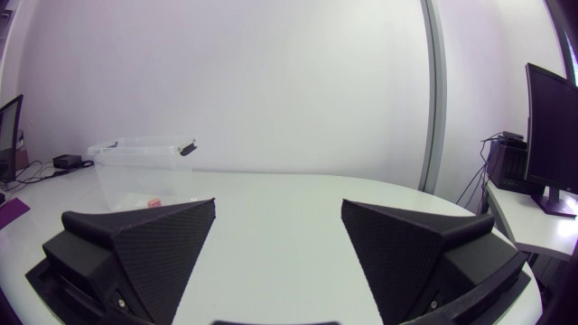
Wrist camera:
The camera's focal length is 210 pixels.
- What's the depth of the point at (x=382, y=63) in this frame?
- About 700 millimetres
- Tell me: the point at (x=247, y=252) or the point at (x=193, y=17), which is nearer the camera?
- The point at (x=247, y=252)
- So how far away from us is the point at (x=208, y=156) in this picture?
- About 796 millimetres
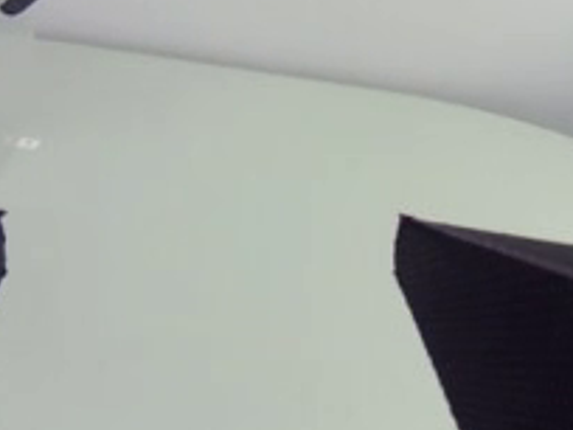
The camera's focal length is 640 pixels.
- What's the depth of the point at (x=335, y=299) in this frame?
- About 433 millimetres
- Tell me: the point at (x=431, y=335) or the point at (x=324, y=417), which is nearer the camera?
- The point at (x=431, y=335)
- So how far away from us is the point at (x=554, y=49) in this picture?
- About 721 millimetres
